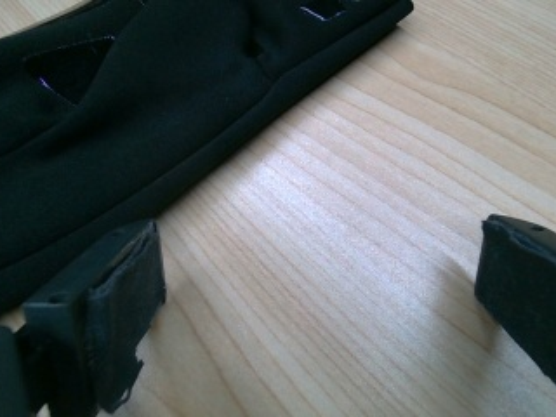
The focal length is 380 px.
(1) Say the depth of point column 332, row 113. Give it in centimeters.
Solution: 13.1 cm
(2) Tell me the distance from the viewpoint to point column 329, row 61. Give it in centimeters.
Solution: 13.4 cm
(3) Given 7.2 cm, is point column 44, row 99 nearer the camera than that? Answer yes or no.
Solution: no
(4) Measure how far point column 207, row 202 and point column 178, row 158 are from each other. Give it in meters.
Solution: 0.016 m
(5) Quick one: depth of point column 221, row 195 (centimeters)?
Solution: 11.6 cm
